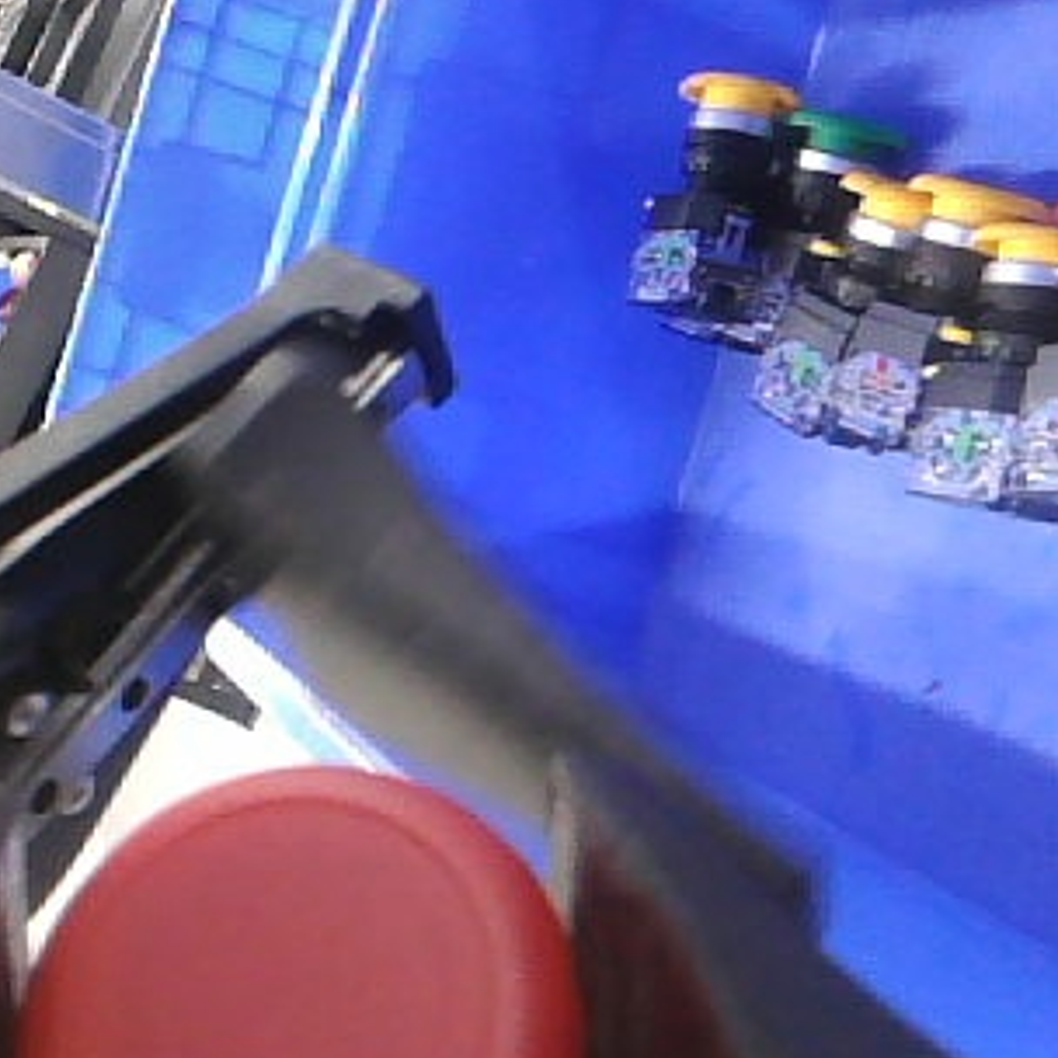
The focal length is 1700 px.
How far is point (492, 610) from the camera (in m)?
0.17
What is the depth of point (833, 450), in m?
0.50
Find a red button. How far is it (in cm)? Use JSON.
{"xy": [301, 1038], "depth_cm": 9.5}
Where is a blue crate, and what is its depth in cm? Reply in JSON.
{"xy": [826, 694], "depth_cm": 46.9}
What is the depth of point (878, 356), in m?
0.45
